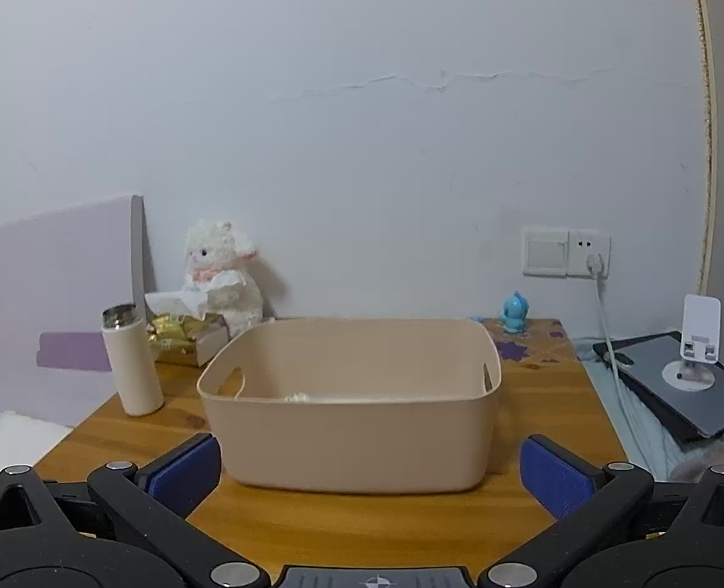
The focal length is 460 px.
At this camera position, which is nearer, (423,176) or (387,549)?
(387,549)

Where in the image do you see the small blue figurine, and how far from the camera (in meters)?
[514, 313], 0.798 meters

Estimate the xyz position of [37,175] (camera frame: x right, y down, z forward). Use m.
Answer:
(-0.830, -0.320, 0.967)

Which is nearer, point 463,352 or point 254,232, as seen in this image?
point 463,352

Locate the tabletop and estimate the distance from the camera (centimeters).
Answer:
(544, 392), 60.4 centimeters

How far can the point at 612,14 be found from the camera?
26.32 inches

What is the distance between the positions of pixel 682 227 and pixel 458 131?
1.592 feet

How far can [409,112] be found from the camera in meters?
0.80

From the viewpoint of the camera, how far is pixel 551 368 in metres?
0.67

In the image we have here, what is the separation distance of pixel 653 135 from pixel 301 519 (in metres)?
0.86

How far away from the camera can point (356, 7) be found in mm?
754

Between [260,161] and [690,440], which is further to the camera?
[260,161]

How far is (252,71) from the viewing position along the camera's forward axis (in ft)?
2.69

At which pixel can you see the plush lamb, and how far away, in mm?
(220, 278), 831 mm

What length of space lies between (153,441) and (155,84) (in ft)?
2.38

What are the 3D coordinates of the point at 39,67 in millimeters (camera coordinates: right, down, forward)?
(-815, -590, 878)

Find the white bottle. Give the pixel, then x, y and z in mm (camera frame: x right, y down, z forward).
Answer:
(132, 360), at (-315, 87, 584)

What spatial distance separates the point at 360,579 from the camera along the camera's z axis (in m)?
0.05

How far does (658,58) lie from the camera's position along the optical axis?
2.216 ft

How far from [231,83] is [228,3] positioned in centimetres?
17.6

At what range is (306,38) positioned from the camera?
78.8 centimetres
